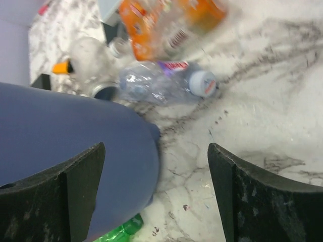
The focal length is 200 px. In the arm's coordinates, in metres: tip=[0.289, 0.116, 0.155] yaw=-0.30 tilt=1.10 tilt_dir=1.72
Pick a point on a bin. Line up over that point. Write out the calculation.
Bin: pixel (61, 131)
Going straight down, the gripper lands at: (229, 141)
Offset right in the image ≈ -0.099 m
Offset up in the image ≈ 0.014 m
Image right, in the arm's axes = (cos(yaw), sin(yaw)) = (cos(-0.30), sin(-0.30)) = (0.955, -0.296)
Image up, in the arm's axes = (-sin(yaw), cos(yaw)) = (0.296, 0.955)
Move = offset right · image right + offset up · image up = -0.099 · (0.955, -0.296) + 0.014 · (0.296, 0.955) = (-0.090, 0.043) m
New position = tip + move = (0.289, 0.116) + (-0.090, 0.043) = (0.199, 0.159) m
Distance to move = √((-0.090)² + 0.043²) = 0.100 m
Already lined up (within 0.02 m)? 0.100 ≥ 0.02, so no
